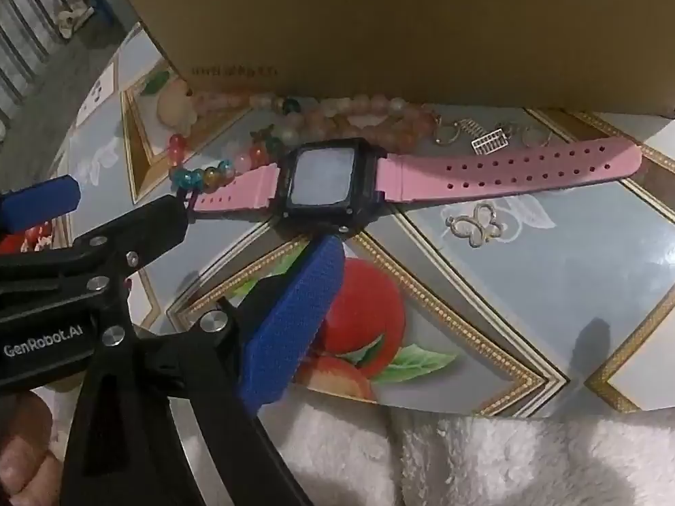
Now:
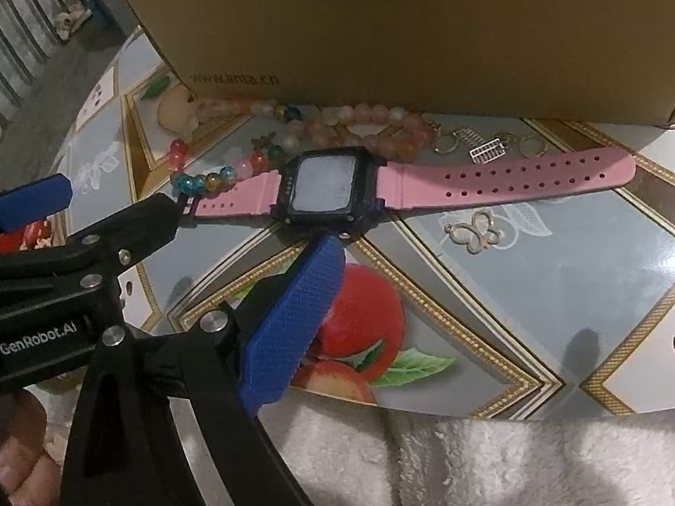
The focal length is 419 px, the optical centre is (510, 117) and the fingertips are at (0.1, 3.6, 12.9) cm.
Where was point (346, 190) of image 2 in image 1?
[345, 182]
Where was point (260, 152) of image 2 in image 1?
[259, 145]
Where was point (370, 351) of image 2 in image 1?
[370, 347]
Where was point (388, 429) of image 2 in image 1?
[389, 426]
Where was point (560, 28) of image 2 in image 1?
[566, 8]
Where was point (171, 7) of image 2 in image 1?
[168, 0]
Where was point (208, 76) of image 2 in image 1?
[206, 69]
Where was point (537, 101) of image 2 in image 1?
[540, 90]
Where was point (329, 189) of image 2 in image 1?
[328, 182]
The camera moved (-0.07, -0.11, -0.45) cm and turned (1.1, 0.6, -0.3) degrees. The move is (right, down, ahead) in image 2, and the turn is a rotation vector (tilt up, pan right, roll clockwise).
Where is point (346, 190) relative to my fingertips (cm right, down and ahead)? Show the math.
Match in image 1: (345, 182)
Lens distortion: small
With the camera's turn undone = (345, 182) rotated by (-1.1, -0.6, 0.3) degrees = (339, 190)
Parallax in x = 339 - 346 = -7 px, too small to triangulate
Depth by eye ≈ 16.5 cm
Right of the camera ≈ -6.9 cm
Down from the camera ≈ 3.0 cm
Offset = (right, down, depth) - fingertips = (-6.9, 3.0, 16.5) - (0.1, 3.6, 12.9) = (-7.0, -0.6, 3.6) cm
Would the fingertips close on that exact spot? no
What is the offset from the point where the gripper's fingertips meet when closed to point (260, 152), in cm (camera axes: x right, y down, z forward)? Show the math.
Match in image 1: (259, 145)
Lens distortion: too large to triangulate
Depth by eye ≈ 18.3 cm
Right of the camera ≈ -12.6 cm
Down from the camera ≈ 1.7 cm
Offset = (right, down, depth) - fingertips = (-12.6, 1.7, 18.3) - (0.1, 3.6, 12.9) = (-12.7, -1.9, 5.4) cm
Would the fingertips close on that exact spot? no
